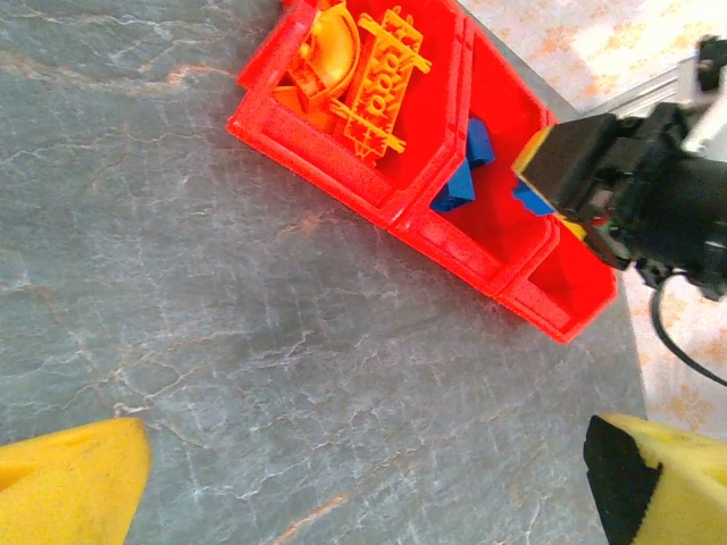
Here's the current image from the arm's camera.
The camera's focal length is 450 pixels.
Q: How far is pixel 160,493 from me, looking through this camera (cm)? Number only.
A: 20
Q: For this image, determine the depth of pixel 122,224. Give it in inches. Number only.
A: 8
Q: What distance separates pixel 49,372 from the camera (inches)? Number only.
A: 7
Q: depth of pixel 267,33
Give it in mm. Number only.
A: 307
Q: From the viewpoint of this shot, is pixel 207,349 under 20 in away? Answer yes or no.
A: Yes.
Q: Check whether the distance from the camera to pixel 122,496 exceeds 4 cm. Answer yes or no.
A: Yes.
